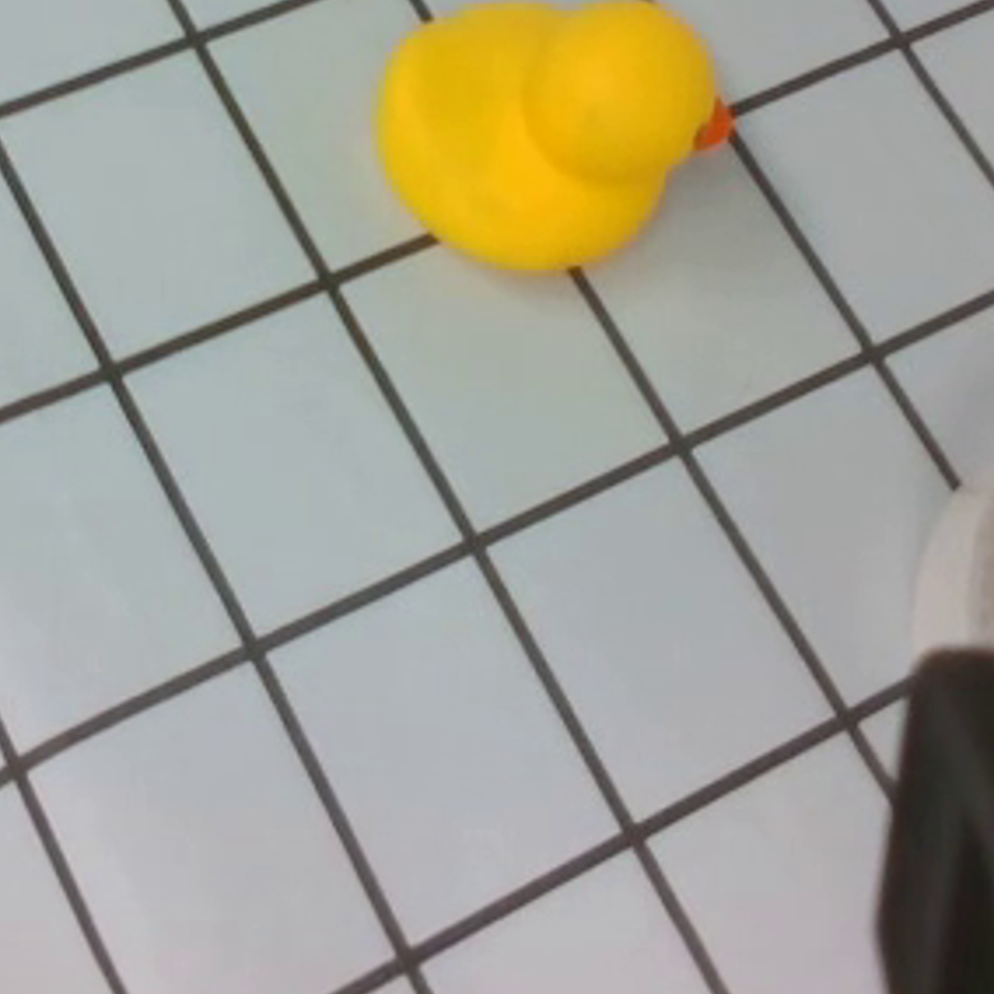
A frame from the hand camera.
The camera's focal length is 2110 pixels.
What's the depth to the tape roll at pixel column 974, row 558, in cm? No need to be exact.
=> around 33 centimeters
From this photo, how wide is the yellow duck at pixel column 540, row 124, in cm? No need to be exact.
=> around 6 centimeters
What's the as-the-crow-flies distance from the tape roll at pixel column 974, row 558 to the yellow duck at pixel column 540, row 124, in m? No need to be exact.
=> around 0.09 meters
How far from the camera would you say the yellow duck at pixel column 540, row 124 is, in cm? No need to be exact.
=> around 35 centimeters
